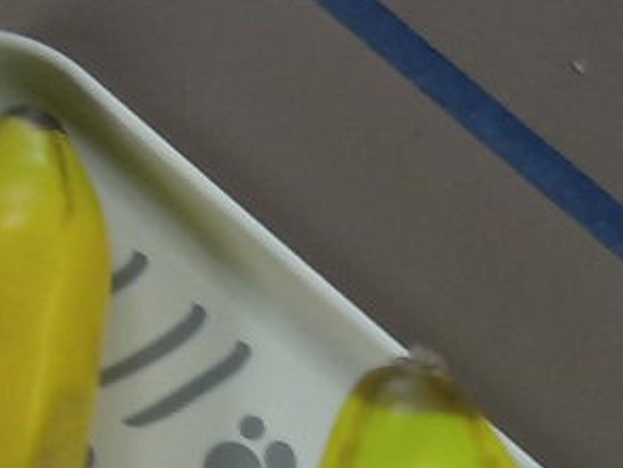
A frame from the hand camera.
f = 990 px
How far from the camera would you say pixel x=539, y=143 is? [centimeters] A rough figure will do. Digits only.
=> 22
How far from the camera would you say pixel x=132, y=171 is? [centimeters] A rough figure will do. Digits only.
=> 21
Work out how far pixel x=245, y=175 is from the camera's viewpoint. [centimeters] A rough figure will do. Digits only.
=> 22
does pixel x=160, y=120 exceed 30 cm in distance from the camera
=> No.
Please report the distance between the lens and pixel x=511, y=152. [centimeters] A rough figure will do. Digits only.
=> 22
Need depth of pixel x=169, y=430 from the camera. [centimeters] A rough figure will do. Digits only.
=> 20
Please tell me the depth of pixel x=436, y=322 as seen from the camera. [centimeters] A rough figure will do. Digits only.
=> 21
